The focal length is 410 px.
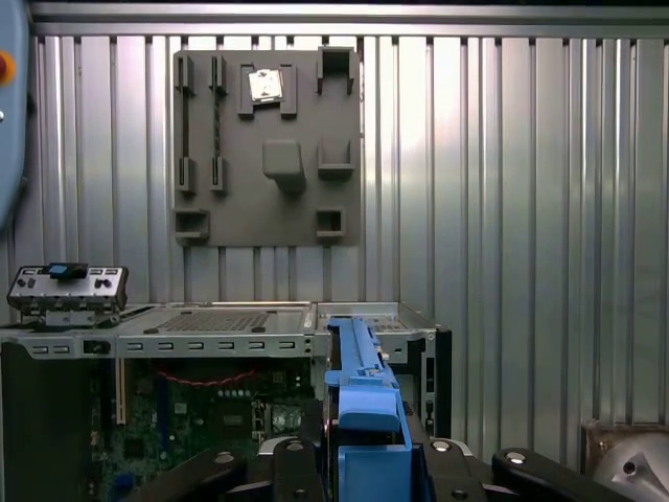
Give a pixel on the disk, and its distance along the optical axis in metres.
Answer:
(362, 408), 0.121 metres

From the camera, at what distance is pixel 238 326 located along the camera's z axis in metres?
0.326

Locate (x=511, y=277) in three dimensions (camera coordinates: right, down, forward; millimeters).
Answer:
(207, 25, 480)

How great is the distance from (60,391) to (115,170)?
24.0cm

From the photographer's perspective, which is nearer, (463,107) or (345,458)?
(345,458)

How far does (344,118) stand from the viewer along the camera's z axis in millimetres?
461

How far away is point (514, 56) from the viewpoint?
475 mm

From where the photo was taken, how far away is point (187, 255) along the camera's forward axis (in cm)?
47.0

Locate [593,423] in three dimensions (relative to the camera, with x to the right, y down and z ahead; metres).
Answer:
(0.305, 0.196, 0.482)

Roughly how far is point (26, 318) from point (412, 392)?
0.324m

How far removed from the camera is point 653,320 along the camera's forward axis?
0.486 metres

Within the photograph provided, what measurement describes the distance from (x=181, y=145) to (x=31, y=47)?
0.686ft

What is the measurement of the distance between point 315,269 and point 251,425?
0.611ft

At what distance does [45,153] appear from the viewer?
46.5 cm

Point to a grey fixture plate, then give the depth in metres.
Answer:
(267, 145), 0.323 metres

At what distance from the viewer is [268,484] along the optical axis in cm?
10.0

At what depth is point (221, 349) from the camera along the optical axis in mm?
299

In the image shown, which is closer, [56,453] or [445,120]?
[56,453]

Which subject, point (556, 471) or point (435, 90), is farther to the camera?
point (435, 90)
